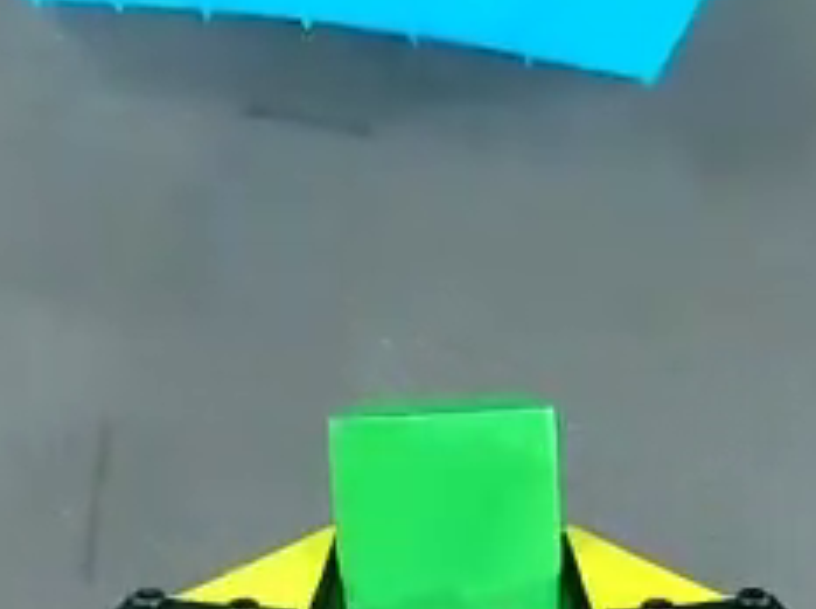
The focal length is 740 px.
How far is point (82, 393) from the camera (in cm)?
19.2
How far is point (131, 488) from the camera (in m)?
0.188
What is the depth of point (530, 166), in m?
0.208
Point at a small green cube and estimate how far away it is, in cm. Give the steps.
Location: (443, 509)
Edge pixels: (335, 525), (563, 513)
Size in pixels = √((563 - 335)² + (525 - 513)²) = 228 px
Actual size ≈ 3.3 cm
Distance = focal length · actual size / size in pixels = 740 · 3.3 / 228 = 10.7 cm
